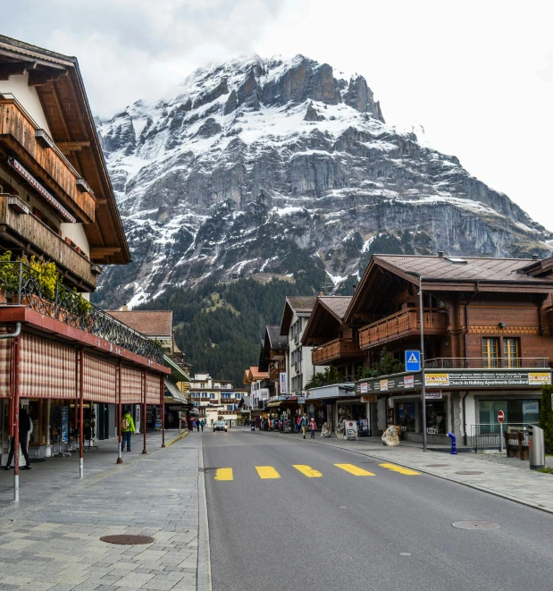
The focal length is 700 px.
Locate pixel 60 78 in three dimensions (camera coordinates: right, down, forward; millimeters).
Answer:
(-6951, -6979, 22375)

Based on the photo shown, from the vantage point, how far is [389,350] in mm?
42250

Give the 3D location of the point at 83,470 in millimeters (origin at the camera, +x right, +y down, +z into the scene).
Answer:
(-5459, 4953, 19688)

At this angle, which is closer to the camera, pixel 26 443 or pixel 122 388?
pixel 26 443

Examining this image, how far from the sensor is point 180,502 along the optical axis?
1387cm

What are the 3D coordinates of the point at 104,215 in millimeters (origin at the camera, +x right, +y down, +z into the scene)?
(-7390, -3464, 29984)

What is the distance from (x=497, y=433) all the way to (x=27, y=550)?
1051 inches

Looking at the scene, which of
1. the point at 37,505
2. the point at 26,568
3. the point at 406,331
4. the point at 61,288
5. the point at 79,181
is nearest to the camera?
the point at 26,568

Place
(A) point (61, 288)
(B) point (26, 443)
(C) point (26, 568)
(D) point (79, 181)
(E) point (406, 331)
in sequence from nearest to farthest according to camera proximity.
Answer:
(C) point (26, 568) → (A) point (61, 288) → (B) point (26, 443) → (D) point (79, 181) → (E) point (406, 331)

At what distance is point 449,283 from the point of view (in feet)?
108

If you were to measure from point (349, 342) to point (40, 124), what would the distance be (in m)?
29.0

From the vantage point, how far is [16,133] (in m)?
18.8

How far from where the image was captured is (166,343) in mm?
70625

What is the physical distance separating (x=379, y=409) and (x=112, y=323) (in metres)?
25.8

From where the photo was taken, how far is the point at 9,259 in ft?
48.9

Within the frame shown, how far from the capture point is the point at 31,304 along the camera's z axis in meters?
13.8

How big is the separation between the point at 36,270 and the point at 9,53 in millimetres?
8595

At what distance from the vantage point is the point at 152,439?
41.6 metres

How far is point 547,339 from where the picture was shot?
34.5 meters

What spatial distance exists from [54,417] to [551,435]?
18350 millimetres

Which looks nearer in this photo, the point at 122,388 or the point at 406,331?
the point at 122,388

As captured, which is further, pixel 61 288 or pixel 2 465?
pixel 2 465

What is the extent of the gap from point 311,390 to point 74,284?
3017 centimetres
